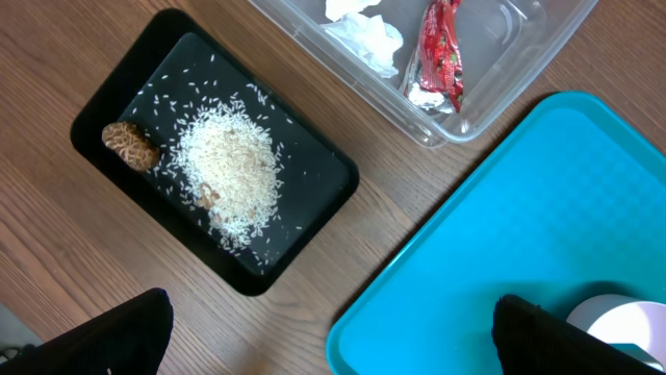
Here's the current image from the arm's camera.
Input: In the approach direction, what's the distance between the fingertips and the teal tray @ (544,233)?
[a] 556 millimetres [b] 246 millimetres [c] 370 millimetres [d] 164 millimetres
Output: [b]
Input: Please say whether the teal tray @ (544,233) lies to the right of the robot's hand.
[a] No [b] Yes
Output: [b]
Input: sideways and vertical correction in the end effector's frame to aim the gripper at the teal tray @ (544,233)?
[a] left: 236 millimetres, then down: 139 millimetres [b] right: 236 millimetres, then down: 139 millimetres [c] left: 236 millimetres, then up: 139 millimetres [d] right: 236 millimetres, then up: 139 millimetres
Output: [b]
